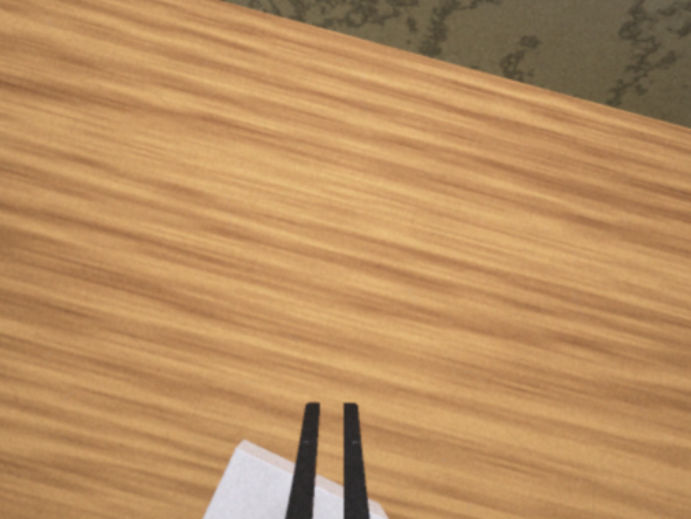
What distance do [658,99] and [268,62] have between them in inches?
19.44

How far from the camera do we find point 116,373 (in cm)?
24.5

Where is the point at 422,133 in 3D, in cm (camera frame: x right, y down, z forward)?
(5.1, -8.4, 29.9)

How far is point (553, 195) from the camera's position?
29.6cm

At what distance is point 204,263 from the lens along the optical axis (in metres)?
0.26

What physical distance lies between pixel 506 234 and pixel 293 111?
0.522 feet

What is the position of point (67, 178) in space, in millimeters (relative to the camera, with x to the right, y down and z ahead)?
(-168, -49, 269)

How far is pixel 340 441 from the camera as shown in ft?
0.81

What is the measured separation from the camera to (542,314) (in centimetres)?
27.5

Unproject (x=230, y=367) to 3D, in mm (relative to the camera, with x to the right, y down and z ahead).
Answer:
(-63, 59, 251)

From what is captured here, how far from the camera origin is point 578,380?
267 millimetres

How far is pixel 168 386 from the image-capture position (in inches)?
9.67

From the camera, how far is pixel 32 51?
0.29 m

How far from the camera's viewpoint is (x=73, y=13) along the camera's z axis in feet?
0.98
